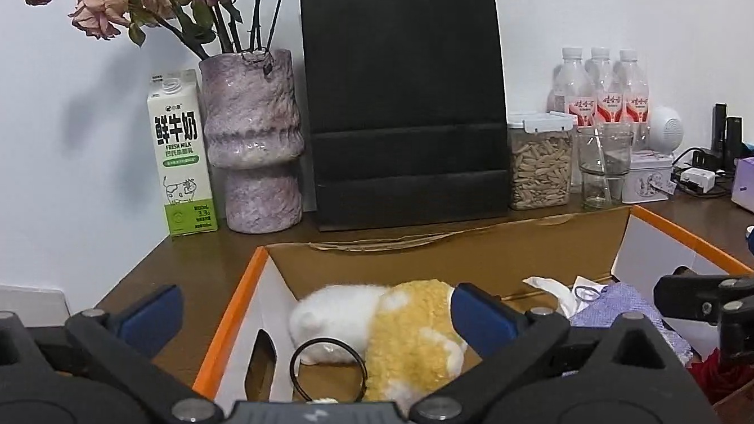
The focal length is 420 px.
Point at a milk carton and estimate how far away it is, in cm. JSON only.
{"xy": [173, 100], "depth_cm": 54.9}
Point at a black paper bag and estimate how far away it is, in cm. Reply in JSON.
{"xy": [404, 59], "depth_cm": 50.3}
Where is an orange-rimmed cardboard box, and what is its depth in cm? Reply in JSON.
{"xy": [635, 247], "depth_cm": 28.6}
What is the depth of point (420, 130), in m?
0.517
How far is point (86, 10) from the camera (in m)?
0.393
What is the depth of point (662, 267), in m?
0.248
